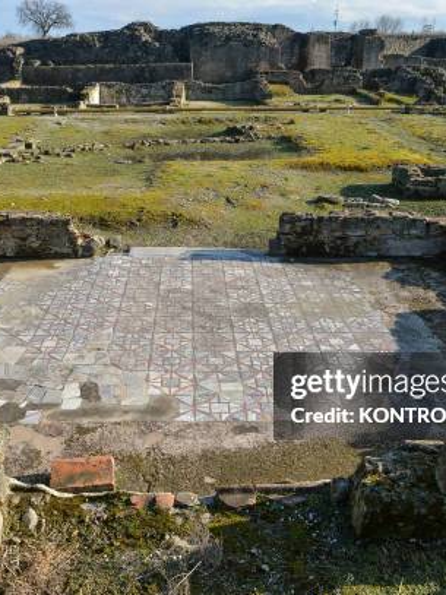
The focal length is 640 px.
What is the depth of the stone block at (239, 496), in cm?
548.0
